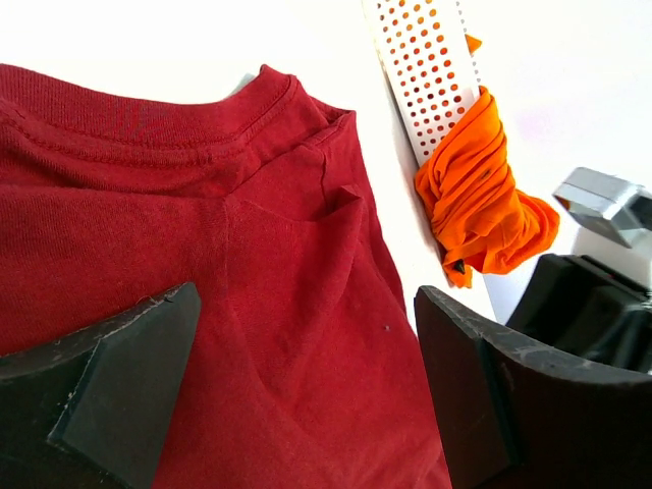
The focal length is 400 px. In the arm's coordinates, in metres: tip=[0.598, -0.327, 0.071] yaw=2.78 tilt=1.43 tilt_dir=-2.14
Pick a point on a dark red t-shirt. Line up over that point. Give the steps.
Dark red t-shirt: at (204, 256)
Going straight down, the gripper lands at: (239, 307)
Offset right in the picture ≈ -0.024 m
Offset up in the picture ≈ 0.013 m
Picture right, in the arm's axes = (cos(yaw), sin(yaw)) = (cos(2.78), sin(2.78)) = (-0.935, 0.354)
Picture up, in the arm's axes = (-sin(yaw), cos(yaw)) = (-0.354, -0.935)
Move = offset right · picture right + offset up · picture up = -0.024 · (-0.935, 0.354) + 0.013 · (-0.354, -0.935) = (0.018, -0.021) m
New position = tip + move = (0.598, -0.327) + (0.018, -0.021) = (0.616, -0.348) m
Distance to move = √(0.018² + (-0.021)²) = 0.028 m
Lined up before moving (within 0.02 m)? 0.028 ≥ 0.02, so no
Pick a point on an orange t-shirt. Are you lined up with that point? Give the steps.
Orange t-shirt: at (479, 194)
Going straight down, the gripper lands at: (239, 307)
Offset right in the picture ≈ 0.260 m
Offset up in the picture ≈ 0.173 m
Picture right, in the arm's axes = (cos(yaw), sin(yaw)) = (cos(2.78), sin(2.78)) = (-0.935, 0.354)
Picture up, in the arm's axes = (-sin(yaw), cos(yaw)) = (-0.354, -0.935)
Move = offset right · picture right + offset up · picture up = 0.260 · (-0.935, 0.354) + 0.173 · (-0.354, -0.935) = (-0.304, -0.070) m
New position = tip + move = (0.598, -0.327) + (-0.304, -0.070) = (0.294, -0.397) m
Distance to move = √((-0.304)² + (-0.070)²) = 0.312 m
Lined up (within 0.02 m)? 0.312 ≥ 0.02, so no
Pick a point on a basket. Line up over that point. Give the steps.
Basket: at (428, 62)
Going straight down, the gripper lands at: (239, 307)
Offset right in the picture ≈ 0.175 m
Offset up in the picture ≈ 0.282 m
Picture right, in the arm's axes = (cos(yaw), sin(yaw)) = (cos(2.78), sin(2.78)) = (-0.935, 0.354)
Picture up, in the arm's axes = (-sin(yaw), cos(yaw)) = (-0.354, -0.935)
Move = offset right · picture right + offset up · picture up = 0.175 · (-0.935, 0.354) + 0.282 · (-0.354, -0.935) = (-0.263, -0.202) m
New position = tip + move = (0.598, -0.327) + (-0.263, -0.202) = (0.335, -0.529) m
Distance to move = √((-0.263)² + (-0.202)²) = 0.332 m
Lined up before moving (within 0.02 m)? 0.332 ≥ 0.02, so no
